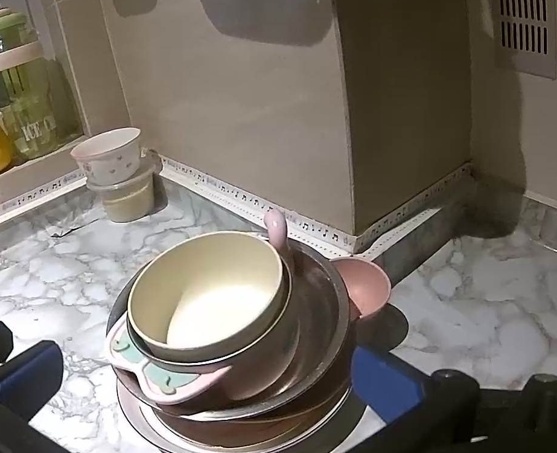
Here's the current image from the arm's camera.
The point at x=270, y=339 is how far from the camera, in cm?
27.8
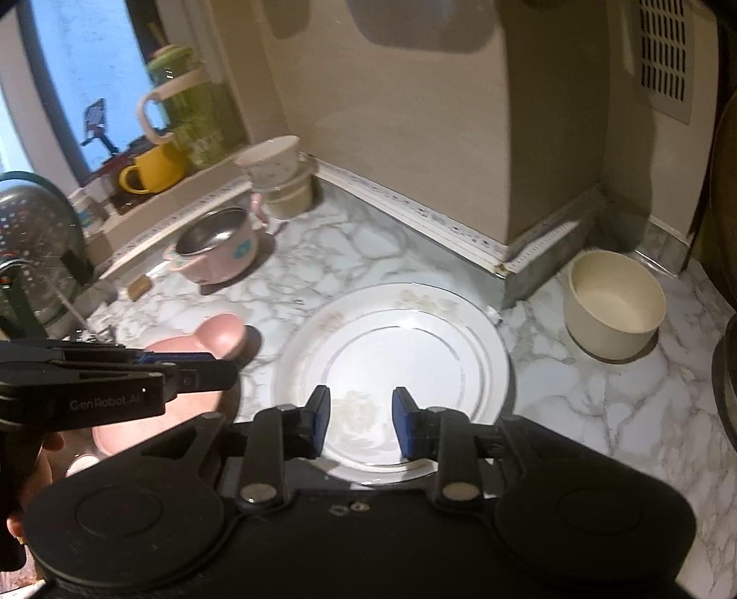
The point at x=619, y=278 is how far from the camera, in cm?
29.8
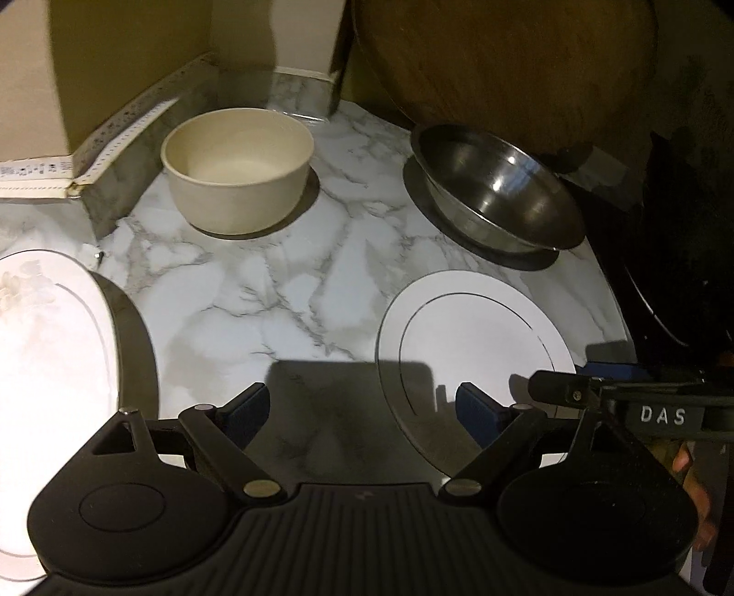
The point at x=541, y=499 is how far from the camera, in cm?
5.2
